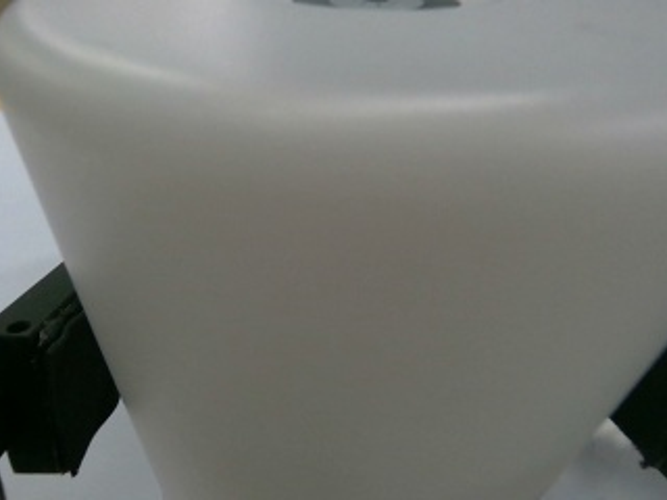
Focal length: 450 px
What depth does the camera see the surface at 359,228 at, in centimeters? 4.8 centimeters
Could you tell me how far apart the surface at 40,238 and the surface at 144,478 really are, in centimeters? 15.7 centimeters
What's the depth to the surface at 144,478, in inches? 6.3 inches
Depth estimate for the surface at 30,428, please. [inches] 2.7 inches
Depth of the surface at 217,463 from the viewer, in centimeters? 7.1 centimeters
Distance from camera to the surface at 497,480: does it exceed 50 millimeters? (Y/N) Y
